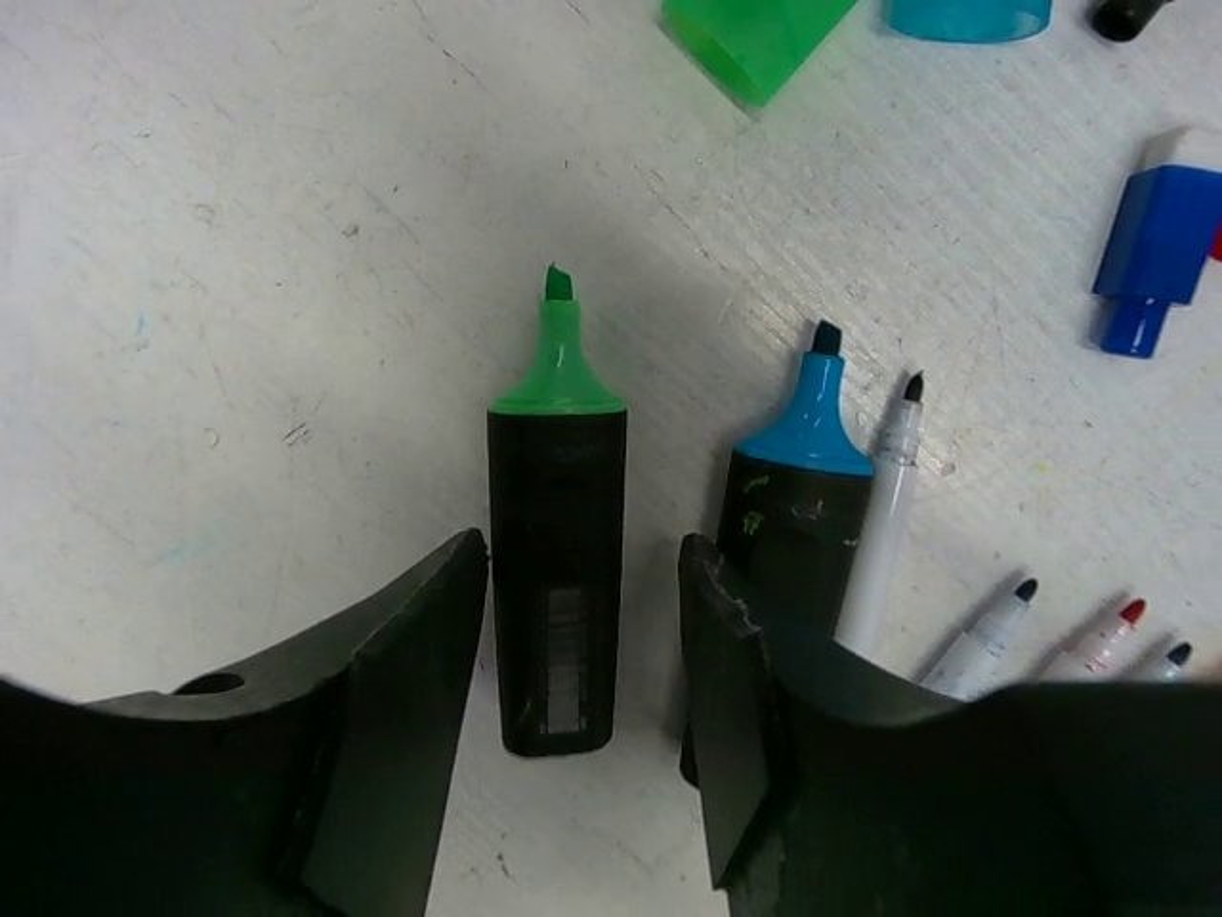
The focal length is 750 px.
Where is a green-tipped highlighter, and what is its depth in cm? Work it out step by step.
Position in the image: (558, 430)
Endpoints: (557, 270), (557, 753)
Apparent span = 753 - 270 = 483 px
Actual span ≈ 9.9 cm
Depth = focal length × actual span / apparent span = 750 × 9.9 / 483 = 15.4 cm
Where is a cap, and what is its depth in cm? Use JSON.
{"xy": [999, 27], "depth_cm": 13.2}
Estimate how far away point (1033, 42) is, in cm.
13.8
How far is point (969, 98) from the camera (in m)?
0.141
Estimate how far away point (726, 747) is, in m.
0.095
